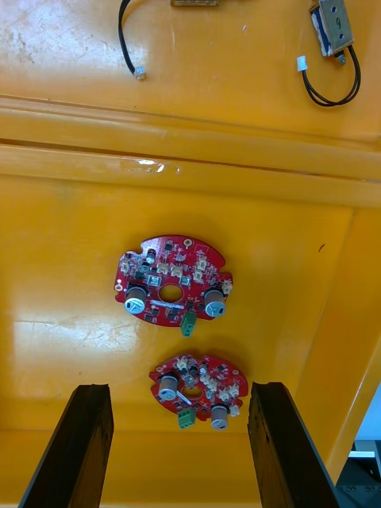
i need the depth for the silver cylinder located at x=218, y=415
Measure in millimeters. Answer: I'd estimate 296 millimeters.
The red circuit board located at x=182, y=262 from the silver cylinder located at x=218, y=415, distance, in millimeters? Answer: I'd say 164 millimeters.
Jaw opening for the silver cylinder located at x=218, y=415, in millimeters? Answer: It's about 15 millimeters across.
